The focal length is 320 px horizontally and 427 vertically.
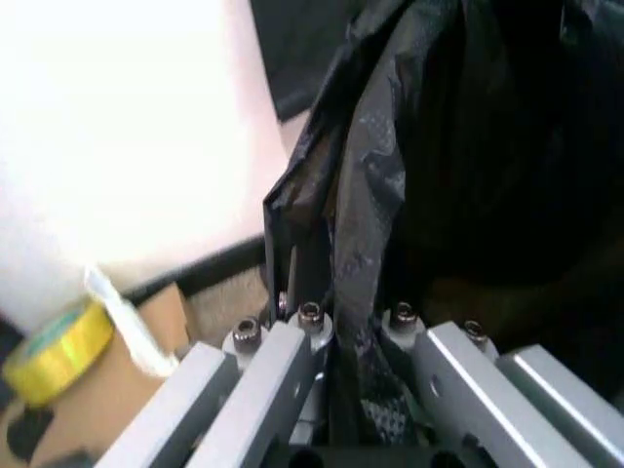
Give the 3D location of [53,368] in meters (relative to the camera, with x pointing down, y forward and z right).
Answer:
(0.122, 0.385, -0.318)

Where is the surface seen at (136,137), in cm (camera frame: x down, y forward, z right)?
(-8.9, 37.9, -21.0)

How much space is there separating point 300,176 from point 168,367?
0.337m

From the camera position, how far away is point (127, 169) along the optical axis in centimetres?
39.3

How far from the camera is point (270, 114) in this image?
16.56 inches

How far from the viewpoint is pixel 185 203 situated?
448mm

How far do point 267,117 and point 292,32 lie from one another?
0.097 meters

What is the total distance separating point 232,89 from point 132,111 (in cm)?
11.7

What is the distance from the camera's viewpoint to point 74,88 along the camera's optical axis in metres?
0.328

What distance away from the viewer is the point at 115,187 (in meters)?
0.396

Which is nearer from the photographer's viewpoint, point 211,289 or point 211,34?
point 211,34

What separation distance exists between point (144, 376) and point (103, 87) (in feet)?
0.852

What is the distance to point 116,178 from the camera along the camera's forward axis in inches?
15.41

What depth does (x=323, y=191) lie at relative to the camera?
131mm

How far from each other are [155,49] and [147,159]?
0.105 meters

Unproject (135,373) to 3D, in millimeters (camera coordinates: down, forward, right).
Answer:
(132, 399, -224)

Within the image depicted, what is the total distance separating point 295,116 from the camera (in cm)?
39.0

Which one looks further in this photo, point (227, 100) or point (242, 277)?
point (242, 277)

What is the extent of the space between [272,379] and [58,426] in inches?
17.93

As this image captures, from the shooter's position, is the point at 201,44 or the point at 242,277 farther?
the point at 242,277

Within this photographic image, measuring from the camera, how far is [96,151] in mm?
366
